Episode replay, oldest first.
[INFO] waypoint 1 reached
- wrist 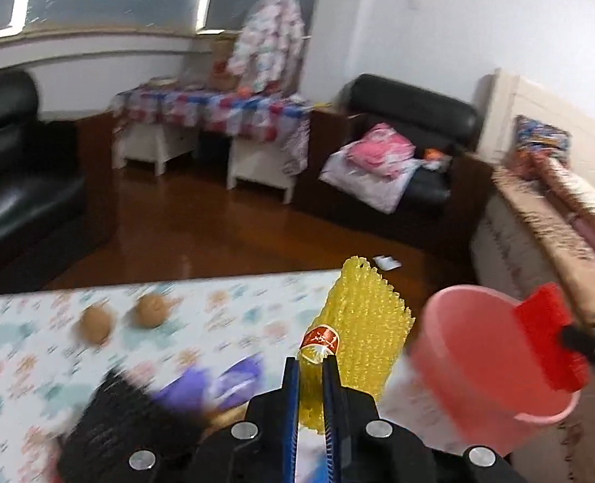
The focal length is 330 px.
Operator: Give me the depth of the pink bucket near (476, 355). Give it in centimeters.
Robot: 42.7 cm
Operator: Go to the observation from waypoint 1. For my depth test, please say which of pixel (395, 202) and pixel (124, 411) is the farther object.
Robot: pixel (395, 202)
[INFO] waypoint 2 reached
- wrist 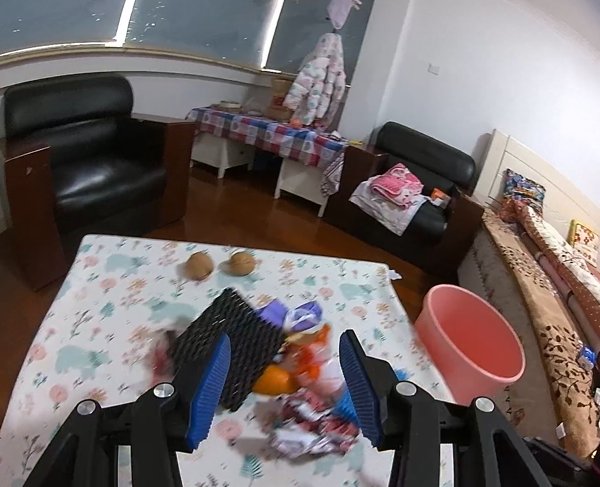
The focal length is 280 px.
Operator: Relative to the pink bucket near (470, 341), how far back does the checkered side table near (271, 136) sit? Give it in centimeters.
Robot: 130.6 cm
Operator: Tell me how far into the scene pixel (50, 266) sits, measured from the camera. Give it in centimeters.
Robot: 72.3 cm
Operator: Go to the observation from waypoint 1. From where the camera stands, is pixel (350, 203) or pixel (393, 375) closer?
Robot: pixel (393, 375)
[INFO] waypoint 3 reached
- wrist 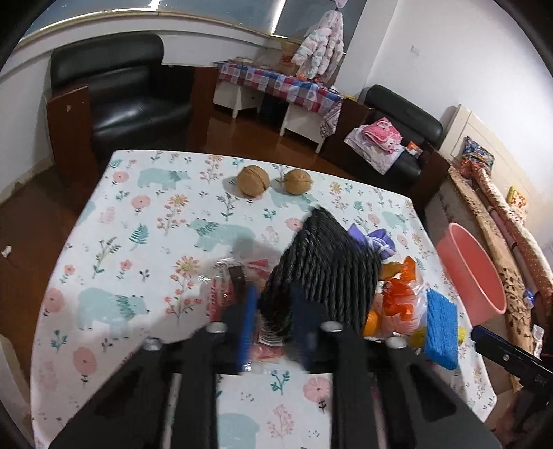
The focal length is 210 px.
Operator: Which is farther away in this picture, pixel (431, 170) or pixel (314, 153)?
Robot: pixel (314, 153)
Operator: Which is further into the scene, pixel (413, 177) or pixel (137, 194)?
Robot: pixel (413, 177)
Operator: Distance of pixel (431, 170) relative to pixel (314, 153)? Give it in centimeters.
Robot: 94.0 cm
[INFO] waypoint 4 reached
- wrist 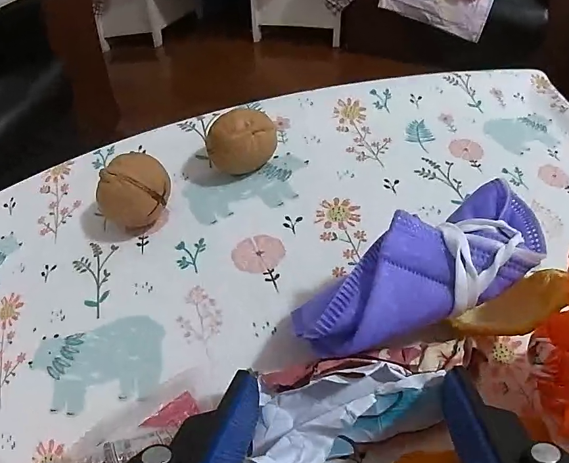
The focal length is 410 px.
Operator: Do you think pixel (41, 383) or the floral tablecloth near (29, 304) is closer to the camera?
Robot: pixel (41, 383)
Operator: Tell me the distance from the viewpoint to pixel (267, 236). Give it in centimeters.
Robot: 18.2 cm
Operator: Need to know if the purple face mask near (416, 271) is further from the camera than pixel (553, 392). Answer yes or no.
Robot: yes
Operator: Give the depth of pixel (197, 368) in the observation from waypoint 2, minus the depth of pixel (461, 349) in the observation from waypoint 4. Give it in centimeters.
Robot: -4.2 cm
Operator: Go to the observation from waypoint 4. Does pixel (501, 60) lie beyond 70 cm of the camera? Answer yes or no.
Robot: yes
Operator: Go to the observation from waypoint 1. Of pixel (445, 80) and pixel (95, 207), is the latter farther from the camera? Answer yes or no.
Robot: no
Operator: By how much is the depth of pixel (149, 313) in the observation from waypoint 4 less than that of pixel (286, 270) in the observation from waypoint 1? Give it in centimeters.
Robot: 113.8 cm
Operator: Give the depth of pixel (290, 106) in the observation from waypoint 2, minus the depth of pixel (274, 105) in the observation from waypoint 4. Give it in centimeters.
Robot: 155.3 cm
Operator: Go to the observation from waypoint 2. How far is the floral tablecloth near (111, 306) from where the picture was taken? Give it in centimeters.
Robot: 26.7 cm
